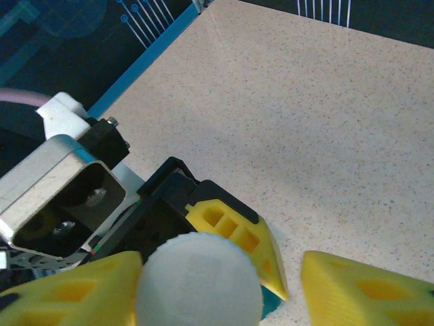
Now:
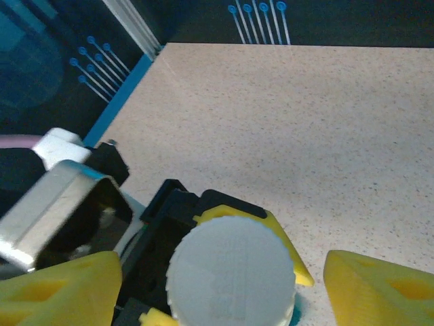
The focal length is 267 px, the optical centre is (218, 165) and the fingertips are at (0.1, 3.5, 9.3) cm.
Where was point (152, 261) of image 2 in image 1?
[140, 236]
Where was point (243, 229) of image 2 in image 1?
[218, 253]
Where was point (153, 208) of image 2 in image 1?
[150, 186]
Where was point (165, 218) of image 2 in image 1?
[159, 199]
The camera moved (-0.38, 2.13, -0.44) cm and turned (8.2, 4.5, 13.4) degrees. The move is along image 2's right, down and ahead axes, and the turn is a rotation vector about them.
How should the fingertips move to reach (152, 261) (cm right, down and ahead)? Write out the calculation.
In image 1: (140, 236)
Lens distortion: small
With the camera's turn undone = (140, 236) rotated by (-8.2, -4.5, -13.4) degrees = (137, 301)
Parallax in y = 301 - 261 = 40 px
Pixels from centre = 301 - 165 = 136 px
Depth = (focal length * move down - pixels from centre * move ahead) / parallax = (267 * 2.13 - 136 * (-0.44)) / 40 = (568.71 - (-59.84)) / 40 = 628.55 / 40 = 15.7 cm
Right of the camera = (x - centre x) * depth / focal length = (152 - 218) * 15.7 / 267 = -3.9 cm
Down from the camera = (y - centre y) * depth / focal length = (261 - 165) * 15.7 / 267 = 5.6 cm
Offset = (right, down, depth) - fingertips = (-3.9, 5.6, 15.7) - (0.1, 3.5, 9.3) = (-4.0, 2.1, 6.4) cm
Would the fingertips close on that exact spot? no
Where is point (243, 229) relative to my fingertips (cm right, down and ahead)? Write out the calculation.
In image 1: (218, 253)
Lens distortion: small
With the camera's turn undone = (218, 253) rotated by (-8.2, -4.5, -13.4) degrees = (223, 297)
Parallax in y = 297 - 229 = 68 px
Pixels from centre = 297 - 165 = 132 px
Depth = (focal length * move down - pixels from centre * move ahead) / parallax = (267 * 2.13 - 132 * (-0.44)) / 68 = (568.71 - (-58.08)) / 68 = 626.79 / 68 = 9.2 cm
Right of the camera = (x - centre x) * depth / focal length = (243 - 218) * 9.2 / 267 = 0.9 cm
Down from the camera = (y - centre y) * depth / focal length = (229 - 165) * 9.2 / 267 = 2.2 cm
Offset = (right, down, depth) - fingertips = (0.9, 2.2, 9.2) - (0.1, 3.5, 9.3) = (0.8, -1.3, -0.1) cm
Would the fingertips close on that exact spot? maybe
